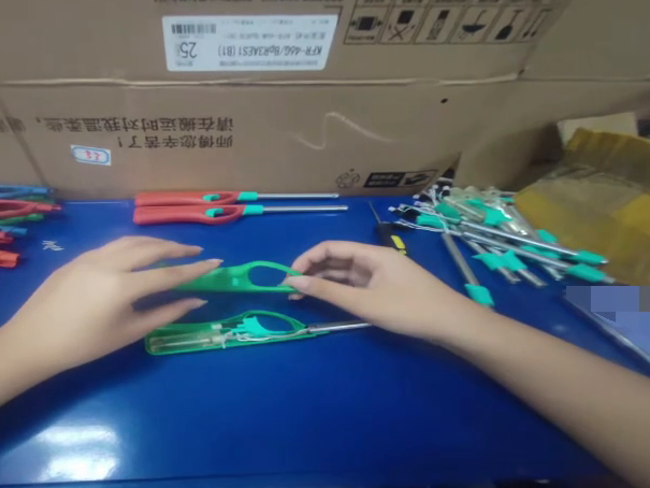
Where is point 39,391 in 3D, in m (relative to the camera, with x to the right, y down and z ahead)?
(-0.170, 0.120, 0.161)

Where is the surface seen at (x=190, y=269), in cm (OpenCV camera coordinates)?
(-9.2, 2.3, 22.8)

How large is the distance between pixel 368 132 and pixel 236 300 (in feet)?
0.95

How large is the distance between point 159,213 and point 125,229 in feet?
0.15

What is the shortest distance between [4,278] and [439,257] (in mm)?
473

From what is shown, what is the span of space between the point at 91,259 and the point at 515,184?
1.902 ft

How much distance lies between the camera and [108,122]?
0.33 meters

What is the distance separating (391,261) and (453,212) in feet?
0.83

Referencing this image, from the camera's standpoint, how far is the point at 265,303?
31.5 cm

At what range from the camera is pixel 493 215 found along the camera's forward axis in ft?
1.60

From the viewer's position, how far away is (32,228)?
0.32m

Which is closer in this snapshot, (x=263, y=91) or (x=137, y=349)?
(x=137, y=349)

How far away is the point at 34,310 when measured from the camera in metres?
0.17

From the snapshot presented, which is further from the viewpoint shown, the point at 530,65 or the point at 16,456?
the point at 530,65

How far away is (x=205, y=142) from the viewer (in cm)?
38.0

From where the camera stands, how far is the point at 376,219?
1.551ft

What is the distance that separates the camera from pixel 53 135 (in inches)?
12.56

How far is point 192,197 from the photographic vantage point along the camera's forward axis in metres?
0.41

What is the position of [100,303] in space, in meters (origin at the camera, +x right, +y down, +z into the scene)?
(-0.129, 0.045, 0.172)

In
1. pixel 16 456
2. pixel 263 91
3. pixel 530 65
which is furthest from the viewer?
pixel 530 65

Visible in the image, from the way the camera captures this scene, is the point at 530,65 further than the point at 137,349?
Yes

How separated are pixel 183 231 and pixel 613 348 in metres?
0.42

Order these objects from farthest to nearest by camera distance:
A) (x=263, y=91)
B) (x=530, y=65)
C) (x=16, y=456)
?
(x=530, y=65), (x=263, y=91), (x=16, y=456)
